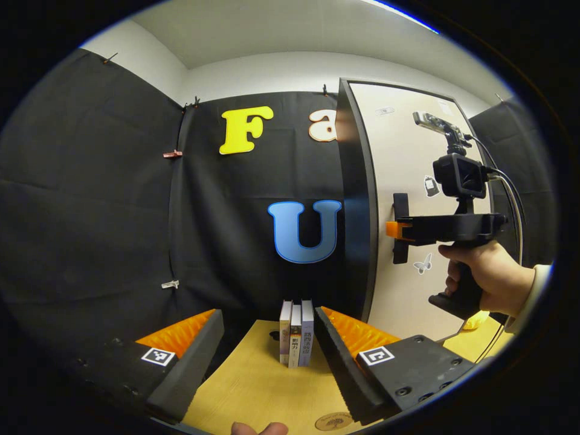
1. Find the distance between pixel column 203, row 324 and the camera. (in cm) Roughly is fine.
approximately 11 cm
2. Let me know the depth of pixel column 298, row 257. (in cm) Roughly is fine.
approximately 88 cm
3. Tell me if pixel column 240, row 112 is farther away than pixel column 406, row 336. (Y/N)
Y
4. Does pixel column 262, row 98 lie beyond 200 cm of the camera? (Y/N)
N
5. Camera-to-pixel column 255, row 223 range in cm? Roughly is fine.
approximately 90 cm
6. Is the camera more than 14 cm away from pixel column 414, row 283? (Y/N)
Y
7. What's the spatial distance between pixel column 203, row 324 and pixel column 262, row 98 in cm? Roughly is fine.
approximately 119 cm
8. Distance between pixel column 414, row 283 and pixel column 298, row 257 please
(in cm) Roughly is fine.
approximately 59 cm
